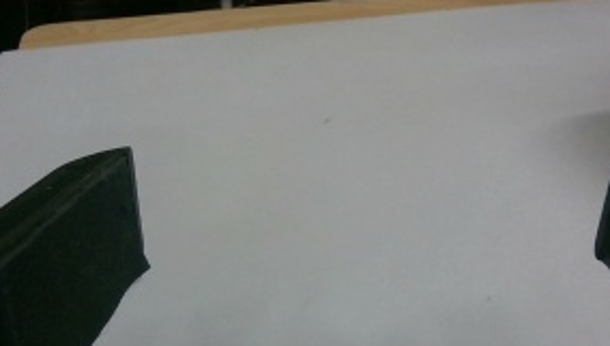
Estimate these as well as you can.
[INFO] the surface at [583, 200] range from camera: 10.1 inches
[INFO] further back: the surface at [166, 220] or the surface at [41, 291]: The surface at [166, 220]
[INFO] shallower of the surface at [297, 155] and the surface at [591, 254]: The surface at [591, 254]
